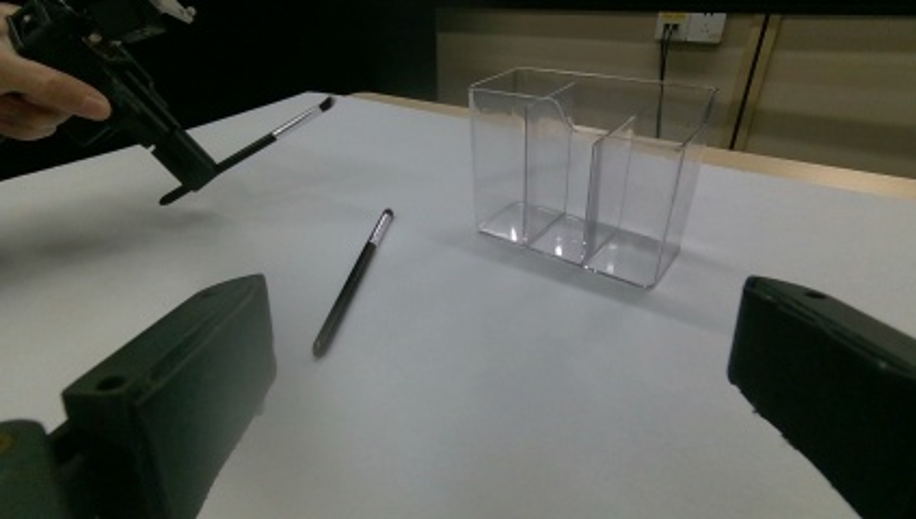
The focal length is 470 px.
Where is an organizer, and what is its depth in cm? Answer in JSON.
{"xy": [590, 143], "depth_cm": 24.8}
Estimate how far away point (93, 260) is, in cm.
33.1
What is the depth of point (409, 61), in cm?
132.5
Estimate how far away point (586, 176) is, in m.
0.258
